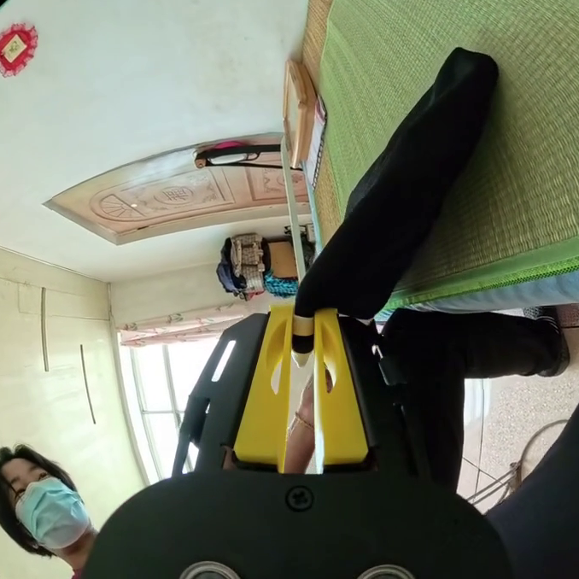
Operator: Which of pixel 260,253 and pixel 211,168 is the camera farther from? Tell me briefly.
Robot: Pixel 260,253, I'd say.
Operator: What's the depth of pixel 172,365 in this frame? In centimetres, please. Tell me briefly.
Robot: Depth: 356 centimeters.
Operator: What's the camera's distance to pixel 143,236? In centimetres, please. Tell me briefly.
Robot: About 245 centimeters from the camera.
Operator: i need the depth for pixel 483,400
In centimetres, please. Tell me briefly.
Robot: Somewhere near 77 centimeters.
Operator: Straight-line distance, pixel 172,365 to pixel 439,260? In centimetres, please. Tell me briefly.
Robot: Roughly 412 centimeters in a straight line.
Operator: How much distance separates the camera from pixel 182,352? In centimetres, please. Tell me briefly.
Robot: The camera is 359 centimeters from pixel 182,352.
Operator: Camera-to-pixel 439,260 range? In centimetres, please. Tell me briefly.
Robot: About 28 centimeters.
